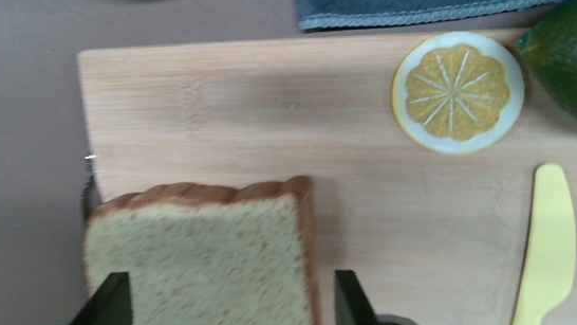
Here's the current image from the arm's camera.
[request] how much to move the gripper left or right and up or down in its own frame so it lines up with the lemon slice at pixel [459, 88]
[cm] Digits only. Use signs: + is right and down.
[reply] [+10.6, -7.7]
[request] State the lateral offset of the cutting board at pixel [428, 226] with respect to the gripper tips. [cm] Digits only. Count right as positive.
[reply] +10.0
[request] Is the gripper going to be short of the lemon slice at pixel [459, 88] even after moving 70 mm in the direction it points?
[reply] No
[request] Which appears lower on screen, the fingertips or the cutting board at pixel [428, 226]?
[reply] The fingertips
